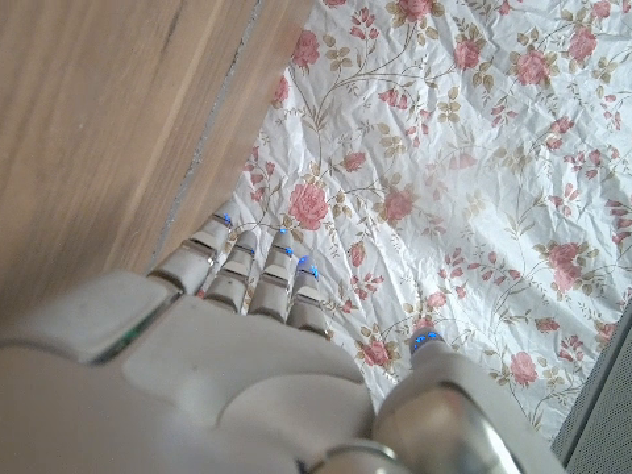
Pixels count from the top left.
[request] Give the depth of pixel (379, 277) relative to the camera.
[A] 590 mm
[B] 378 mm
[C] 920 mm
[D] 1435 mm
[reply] [A] 590 mm
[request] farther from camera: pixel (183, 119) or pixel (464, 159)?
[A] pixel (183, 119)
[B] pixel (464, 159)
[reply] [B] pixel (464, 159)
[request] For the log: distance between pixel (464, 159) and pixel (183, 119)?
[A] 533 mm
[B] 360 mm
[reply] [A] 533 mm
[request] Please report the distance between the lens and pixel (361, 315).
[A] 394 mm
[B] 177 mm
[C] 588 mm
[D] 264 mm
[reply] [C] 588 mm
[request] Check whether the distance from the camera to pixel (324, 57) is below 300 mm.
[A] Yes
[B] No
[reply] [B] No
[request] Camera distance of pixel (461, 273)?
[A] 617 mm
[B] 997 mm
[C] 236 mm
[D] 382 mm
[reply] [A] 617 mm
